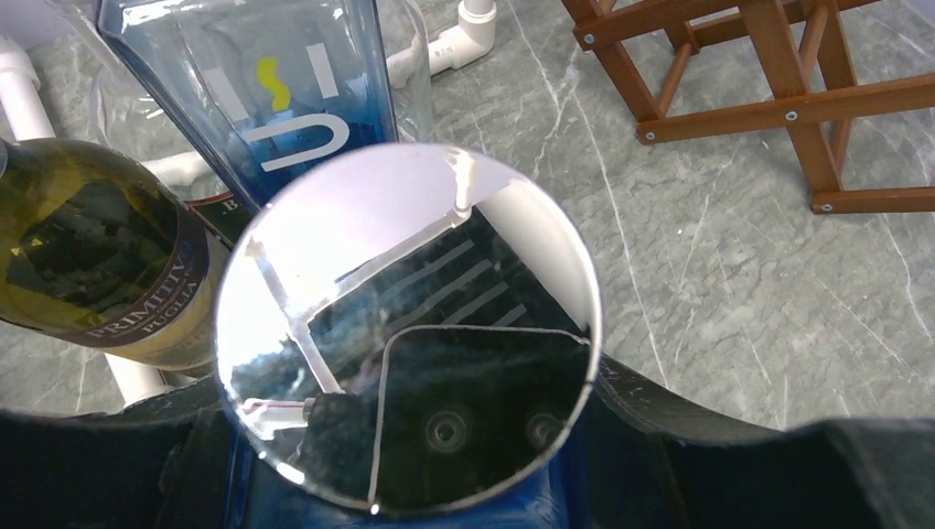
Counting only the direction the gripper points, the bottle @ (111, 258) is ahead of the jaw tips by 0.031 m.
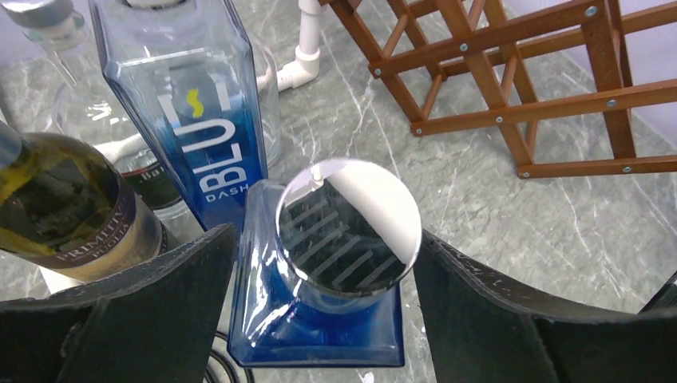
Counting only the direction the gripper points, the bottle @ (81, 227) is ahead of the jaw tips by 0.030 m.
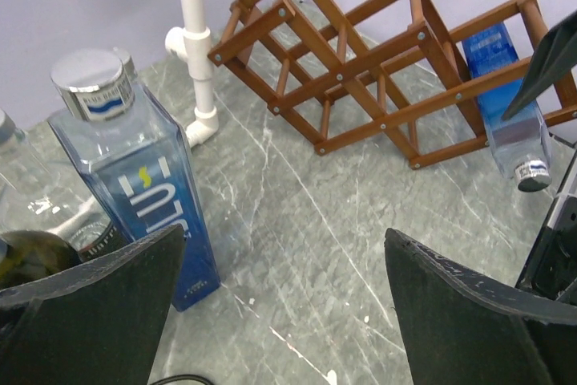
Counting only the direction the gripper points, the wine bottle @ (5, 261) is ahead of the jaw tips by 0.016 m.
